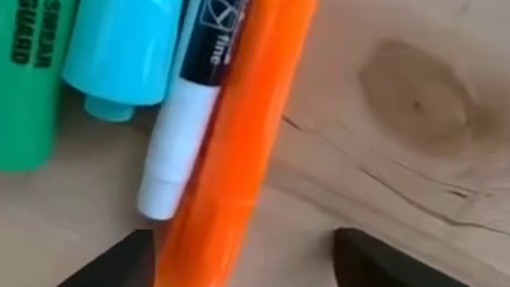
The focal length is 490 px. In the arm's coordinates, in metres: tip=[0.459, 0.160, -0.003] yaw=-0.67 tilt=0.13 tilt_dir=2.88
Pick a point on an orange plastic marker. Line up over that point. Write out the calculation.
Orange plastic marker: at (207, 228)
Going straight down, the gripper lands at: (251, 242)
Offset right in the picture: about -0.009 m
Offset up in the picture: about 0.008 m
Picture right, in the arm's axes = (cos(yaw), sin(yaw)) = (cos(-0.67), sin(-0.67)) = (0.784, -0.621)
Picture up, in the arm's axes = (-sin(yaw), cos(yaw)) = (0.621, 0.784)
Move = offset right * picture right + offset up * picture up = -0.009 * (0.784, -0.621) + 0.008 * (0.621, 0.784) = (-0.002, 0.012) m
New position = tip + move = (0.459, 0.160) + (-0.002, 0.012) = (0.457, 0.172) m
Distance to move = sqrt((-0.002)^2 + 0.012^2) = 0.012 m
Lined up already (within 0.02 m)? 0.012 < 0.02, so yes
